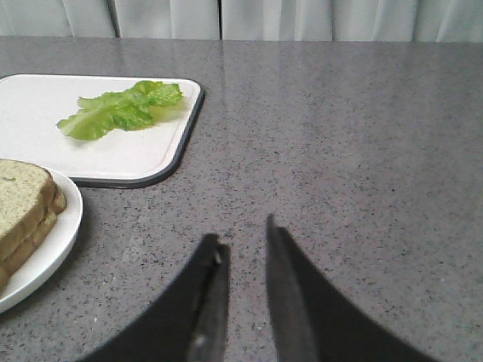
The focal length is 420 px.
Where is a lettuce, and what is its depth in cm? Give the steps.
Location: (106, 112)
Edges: (57, 127), (181, 94)
Size in the image = √((181 - 57)² + (127 - 94)²) = 128 px
Physical size ≈ 14.9 cm
Depth = focal length · physical size / size in the image = 420 · 14.9 / 128 = 48.9 cm
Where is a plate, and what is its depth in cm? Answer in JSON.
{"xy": [55, 247], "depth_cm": 34.7}
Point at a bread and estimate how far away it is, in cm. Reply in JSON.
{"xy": [15, 200], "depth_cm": 34.4}
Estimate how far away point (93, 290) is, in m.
0.319
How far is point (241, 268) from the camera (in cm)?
33.2
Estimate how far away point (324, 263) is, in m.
0.336
